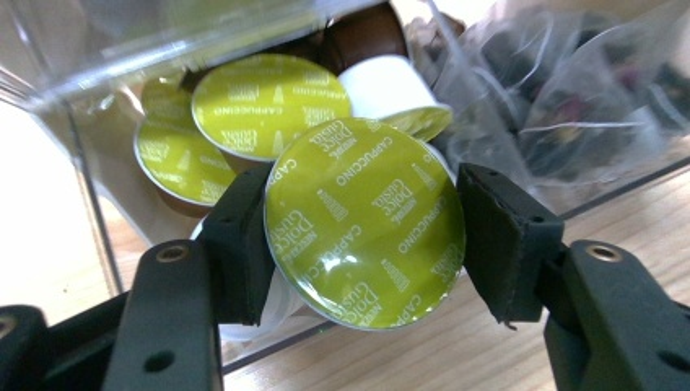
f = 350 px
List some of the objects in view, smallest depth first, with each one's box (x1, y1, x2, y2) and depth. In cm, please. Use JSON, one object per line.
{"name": "clear plastic bag", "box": [518, 2, 687, 186], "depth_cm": 13.1}
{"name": "brown coffee capsule", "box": [319, 2, 408, 75], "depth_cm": 15.0}

